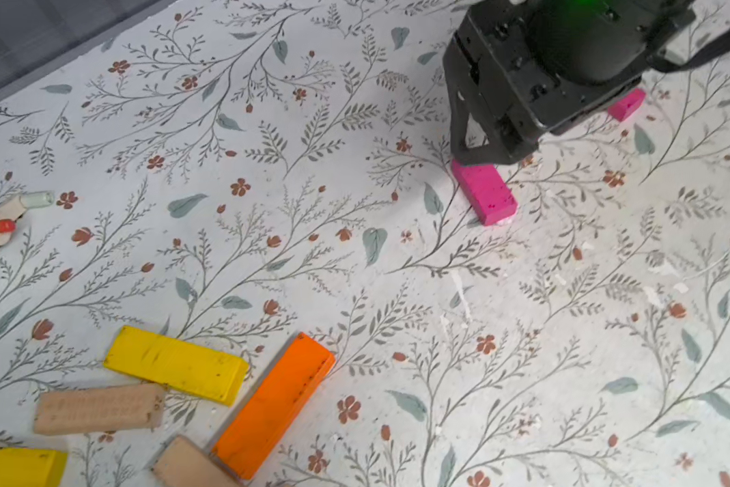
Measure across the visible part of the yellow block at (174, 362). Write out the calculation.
Actual span ≈ 9.4 cm
Edge pixels: (112, 344), (241, 383)
Span in pixels = √((241 - 112)² + (383 - 344)²) = 135 px
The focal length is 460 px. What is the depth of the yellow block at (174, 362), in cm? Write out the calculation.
Distance = focal length × actual span / span in pixels = 460 × 9.4 / 135 = 32.0 cm
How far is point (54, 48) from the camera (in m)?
0.454
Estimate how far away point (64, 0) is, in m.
0.450
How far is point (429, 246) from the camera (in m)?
0.359
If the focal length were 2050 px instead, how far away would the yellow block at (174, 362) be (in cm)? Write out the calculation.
Distance = focal length × actual span / span in pixels = 2050 × 9.4 / 135 = 142.7 cm
